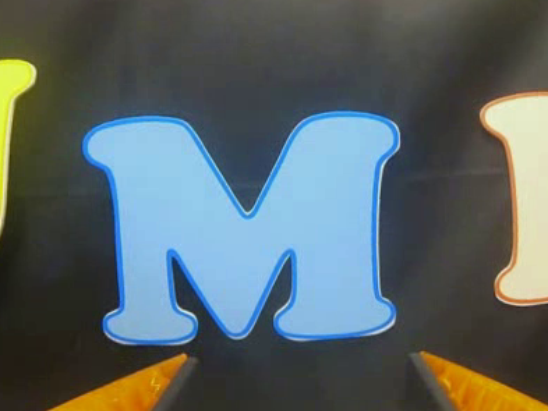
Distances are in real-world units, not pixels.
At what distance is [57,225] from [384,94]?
1.397ft

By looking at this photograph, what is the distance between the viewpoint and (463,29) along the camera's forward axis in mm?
509

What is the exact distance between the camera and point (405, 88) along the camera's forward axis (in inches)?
19.91

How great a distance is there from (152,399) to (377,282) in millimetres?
393

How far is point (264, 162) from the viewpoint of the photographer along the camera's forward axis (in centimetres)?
49.5

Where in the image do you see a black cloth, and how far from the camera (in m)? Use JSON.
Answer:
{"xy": [260, 41], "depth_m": 0.507}

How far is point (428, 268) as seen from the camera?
490 mm

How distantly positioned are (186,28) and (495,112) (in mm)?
407

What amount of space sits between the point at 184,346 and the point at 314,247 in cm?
19.4

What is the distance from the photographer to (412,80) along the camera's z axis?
1.663 feet

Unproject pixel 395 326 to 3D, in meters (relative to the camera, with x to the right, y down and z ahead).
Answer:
(0.137, 0.160, 0.482)

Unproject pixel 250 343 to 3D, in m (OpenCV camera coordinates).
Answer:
(-0.028, 0.175, 0.477)

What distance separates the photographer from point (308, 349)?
47.8cm

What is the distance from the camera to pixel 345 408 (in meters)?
0.472

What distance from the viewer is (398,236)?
1.618ft
